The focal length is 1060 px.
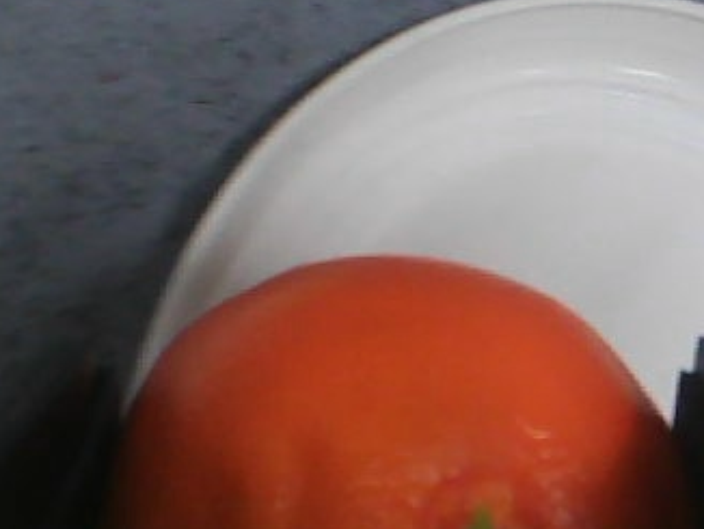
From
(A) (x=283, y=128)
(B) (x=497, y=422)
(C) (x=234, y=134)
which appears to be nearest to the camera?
(B) (x=497, y=422)

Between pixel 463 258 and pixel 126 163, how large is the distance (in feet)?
0.24

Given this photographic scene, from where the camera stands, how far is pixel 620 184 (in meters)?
0.24

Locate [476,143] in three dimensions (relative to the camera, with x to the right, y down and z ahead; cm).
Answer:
(2.8, -2.7, 23.3)

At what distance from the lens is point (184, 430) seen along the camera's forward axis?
0.337 feet

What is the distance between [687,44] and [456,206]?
65mm

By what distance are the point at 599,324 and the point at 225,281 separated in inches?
3.39

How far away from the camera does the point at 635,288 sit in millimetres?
240

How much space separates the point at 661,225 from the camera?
0.24 meters

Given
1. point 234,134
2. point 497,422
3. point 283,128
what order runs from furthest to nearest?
point 234,134
point 283,128
point 497,422

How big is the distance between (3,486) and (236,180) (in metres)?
0.11

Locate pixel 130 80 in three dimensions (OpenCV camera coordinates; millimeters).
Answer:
(-47, -39, 226)

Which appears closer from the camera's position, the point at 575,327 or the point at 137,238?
the point at 575,327

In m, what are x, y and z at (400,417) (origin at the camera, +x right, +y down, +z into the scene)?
(0.004, 0.013, 0.095)

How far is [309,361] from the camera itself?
0.10 meters

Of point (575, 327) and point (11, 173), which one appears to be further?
point (11, 173)

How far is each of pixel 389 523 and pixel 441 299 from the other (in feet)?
0.08

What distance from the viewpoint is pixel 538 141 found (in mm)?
238

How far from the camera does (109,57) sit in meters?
0.23

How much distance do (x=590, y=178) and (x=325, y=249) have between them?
6.7 cm

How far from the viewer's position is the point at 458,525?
91mm

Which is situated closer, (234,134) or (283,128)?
(283,128)

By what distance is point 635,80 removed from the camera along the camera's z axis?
0.24 m
